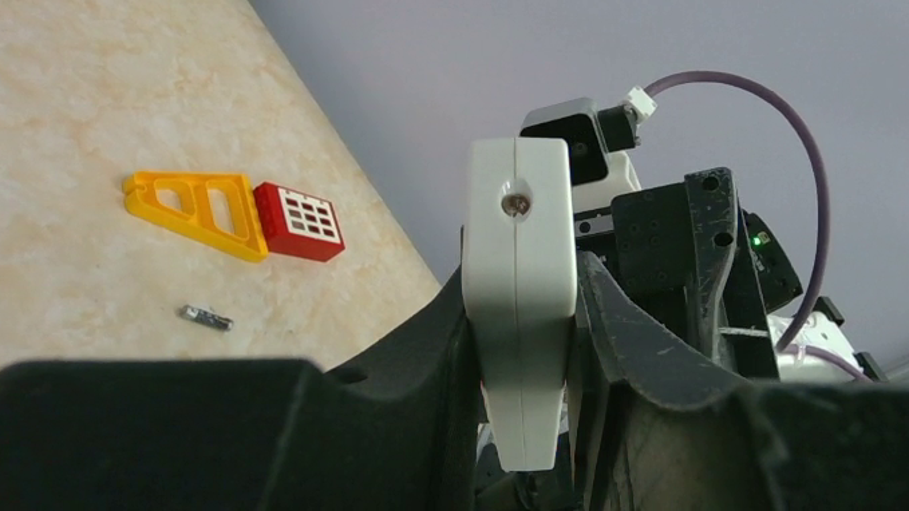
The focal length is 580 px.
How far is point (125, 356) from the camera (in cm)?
40.5
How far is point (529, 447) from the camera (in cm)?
15.0
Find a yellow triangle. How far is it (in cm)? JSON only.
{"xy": [190, 222], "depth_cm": 50.3}
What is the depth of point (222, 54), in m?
0.703
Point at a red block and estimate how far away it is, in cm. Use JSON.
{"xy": [296, 216], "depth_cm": 60.4}
